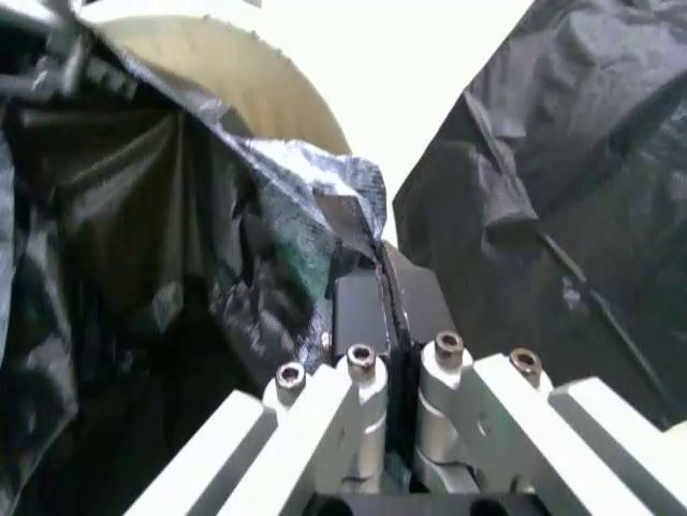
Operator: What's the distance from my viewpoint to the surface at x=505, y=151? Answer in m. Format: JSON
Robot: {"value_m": 0.30}
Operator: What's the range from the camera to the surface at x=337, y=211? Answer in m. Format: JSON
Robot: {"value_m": 0.13}
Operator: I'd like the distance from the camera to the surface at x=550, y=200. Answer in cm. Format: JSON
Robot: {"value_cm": 28}
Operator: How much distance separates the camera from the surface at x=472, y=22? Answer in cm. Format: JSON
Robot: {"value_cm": 38}
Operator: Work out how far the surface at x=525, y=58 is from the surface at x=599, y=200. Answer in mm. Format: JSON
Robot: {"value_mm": 110}
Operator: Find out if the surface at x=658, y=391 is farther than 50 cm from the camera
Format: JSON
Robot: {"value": false}
